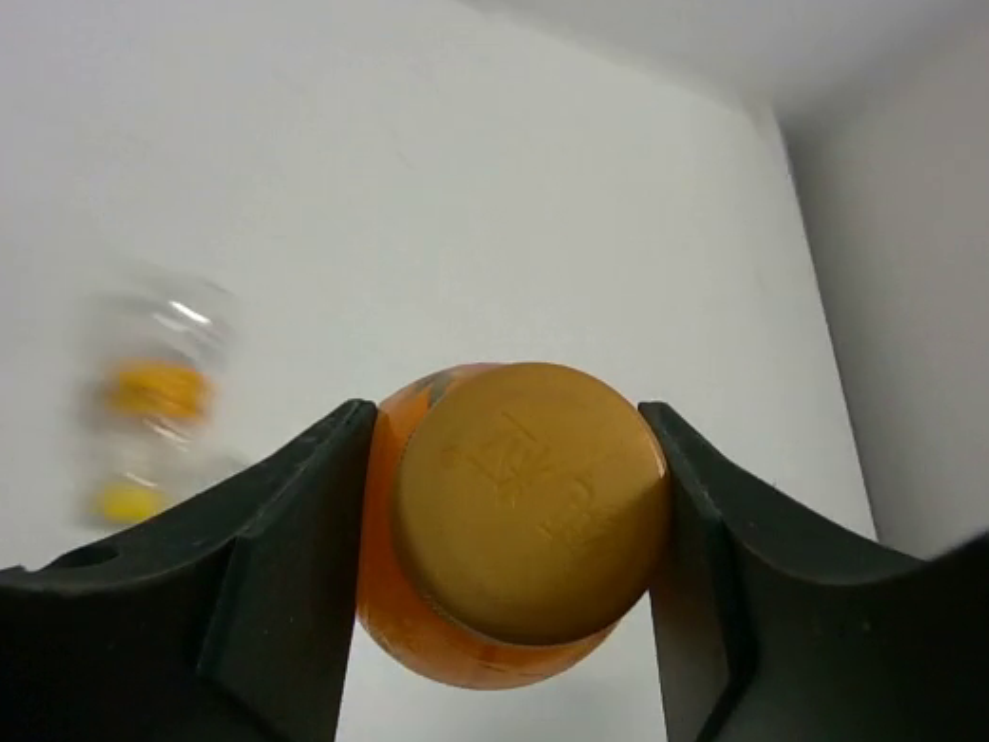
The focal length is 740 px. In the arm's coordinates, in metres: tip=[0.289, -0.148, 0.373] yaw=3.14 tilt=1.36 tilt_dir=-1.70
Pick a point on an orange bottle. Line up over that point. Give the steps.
Orange bottle: at (507, 526)
Going straight down, the gripper lands at: (195, 593)
Error right in the image ≈ -0.018 m, ignoring height (the point only appears right of the landing spot because of the viewpoint)
Error up in the image ≈ -0.028 m, ignoring height (the point only appears above the landing spot because of the viewpoint)
Image right, in the arm's axes = (cos(yaw), sin(yaw)) = (cos(3.14), sin(3.14)) = (-1.000, 0.002)
Image up, in the arm's axes = (-sin(yaw), cos(yaw)) = (-0.002, -1.000)
Move = error right × image right + error up × image up = -0.018 × (-1.000, 0.002) + (-0.028) × (-0.002, -1.000) = (0.018, 0.028) m
Goal = tip + move = (0.289, -0.148) + (0.018, 0.028) = (0.307, -0.120) m
Distance to move = √(0.018² + 0.028²) = 0.033 m
Lined up already (within 0.02 m)? 0.033 ≥ 0.02, so no
